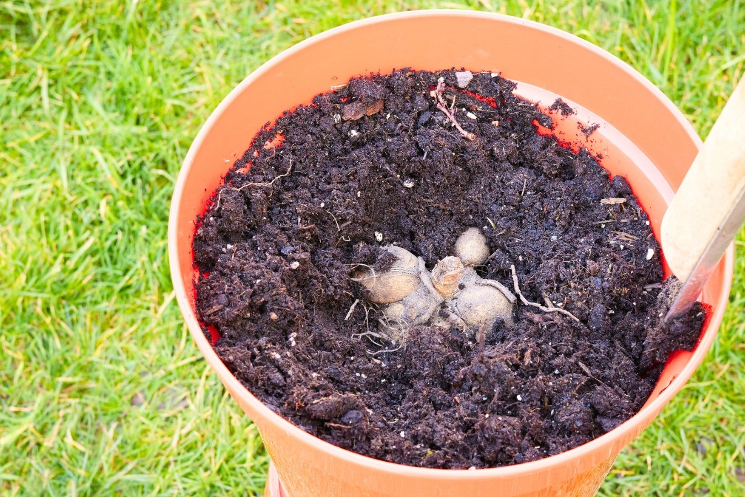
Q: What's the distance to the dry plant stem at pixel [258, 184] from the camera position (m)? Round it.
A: 0.57 metres from the camera.
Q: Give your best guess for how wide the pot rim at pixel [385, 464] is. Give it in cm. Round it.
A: It's about 25 centimetres across.
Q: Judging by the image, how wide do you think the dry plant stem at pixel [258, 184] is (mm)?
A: About 2 millimetres, judging by the image.
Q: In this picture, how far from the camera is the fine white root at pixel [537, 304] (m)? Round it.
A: I'd say 0.57 metres.
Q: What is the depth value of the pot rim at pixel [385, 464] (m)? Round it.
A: Roughly 0.45 metres.
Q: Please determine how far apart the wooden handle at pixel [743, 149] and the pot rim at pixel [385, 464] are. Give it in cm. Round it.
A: 20 centimetres
